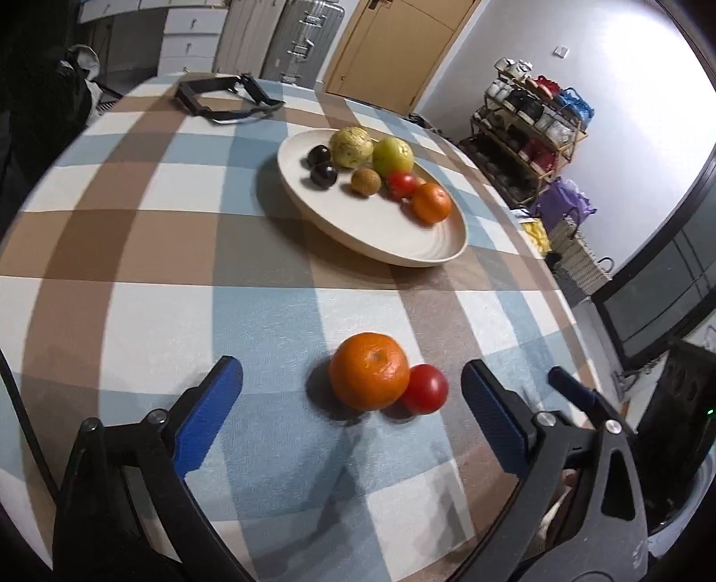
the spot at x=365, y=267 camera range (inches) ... 9.5
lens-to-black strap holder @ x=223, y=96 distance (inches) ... 13.9
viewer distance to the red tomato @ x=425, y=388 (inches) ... 6.2
